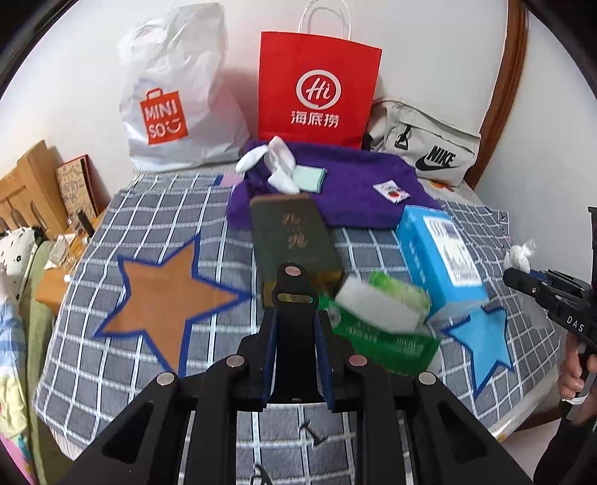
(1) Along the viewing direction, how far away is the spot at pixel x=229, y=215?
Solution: 0.298m
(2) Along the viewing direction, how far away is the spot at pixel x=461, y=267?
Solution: 0.236m
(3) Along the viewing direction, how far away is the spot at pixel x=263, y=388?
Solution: 0.067m
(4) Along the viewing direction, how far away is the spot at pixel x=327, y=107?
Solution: 0.377m
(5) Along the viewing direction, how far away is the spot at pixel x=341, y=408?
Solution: 0.065m
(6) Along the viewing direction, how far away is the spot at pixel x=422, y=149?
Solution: 0.426m
